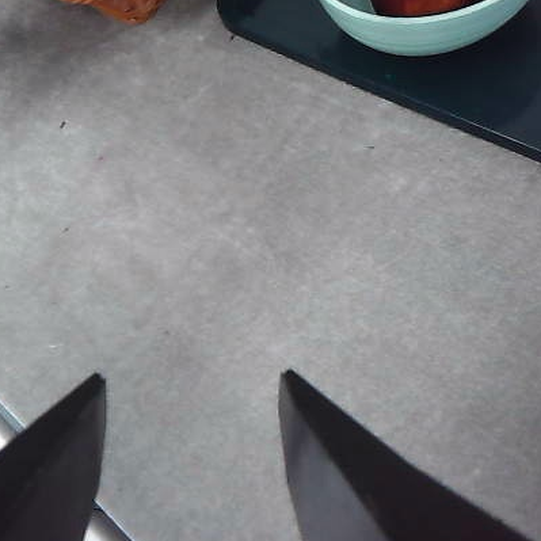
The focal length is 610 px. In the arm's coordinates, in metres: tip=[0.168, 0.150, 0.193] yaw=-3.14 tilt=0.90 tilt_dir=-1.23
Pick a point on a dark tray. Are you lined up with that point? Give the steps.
Dark tray: at (529, 88)
Going straight down, the gripper lands at: (340, 479)
Error right in the picture ≈ 0.107 m
Error up in the picture ≈ 0.173 m
Picture right, in the arm's axes = (cos(yaw), sin(yaw)) = (cos(-3.14), sin(-3.14)) = (-1.000, -0.002)
Picture up, in the arm's axes = (-sin(yaw), cos(yaw)) = (0.002, -1.000)
Move = error right × picture right + error up × picture up = 0.107 × (-1.000, -0.002) + 0.173 × (0.002, -1.000) = (-0.107, -0.173) m
Goal = tip + move = (0.168, 0.150) + (-0.107, -0.173) = (0.061, -0.023) m
Length of the move = √((-0.107)² + (-0.173)²) = 0.203 m
Lined up (within 0.02 m)? 0.203 ≥ 0.02, so no
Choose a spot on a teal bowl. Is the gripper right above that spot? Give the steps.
Teal bowl: at (412, 37)
Going straight down, the gripper lands at: (340, 479)
Error right in the picture ≈ 0.059 m
Error up in the picture ≈ 0.180 m
Picture right, in the arm's axes = (cos(yaw), sin(yaw)) = (cos(-3.14), sin(-3.14)) = (-1.000, -0.002)
Picture up, in the arm's axes = (-sin(yaw), cos(yaw)) = (0.002, -1.000)
Move = error right × picture right + error up × picture up = 0.059 × (-1.000, -0.002) + 0.180 × (0.002, -1.000) = (-0.059, -0.180) m
Goal = tip + move = (0.168, 0.150) + (-0.059, -0.180) = (0.109, -0.030) m
Length of the move = √((-0.059)² + (-0.180)²) = 0.189 m
Lined up (within 0.02 m)? 0.189 ≥ 0.02, so no
